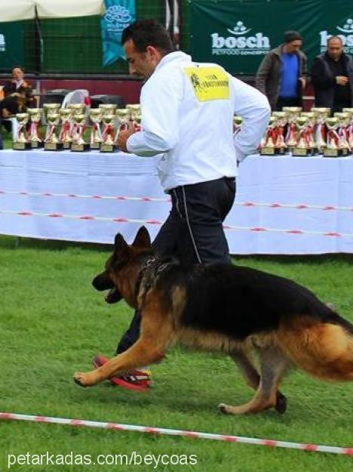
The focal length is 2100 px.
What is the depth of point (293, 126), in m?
18.430
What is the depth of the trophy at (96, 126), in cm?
1930.2
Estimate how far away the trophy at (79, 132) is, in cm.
1942.3
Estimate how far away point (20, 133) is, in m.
19.828
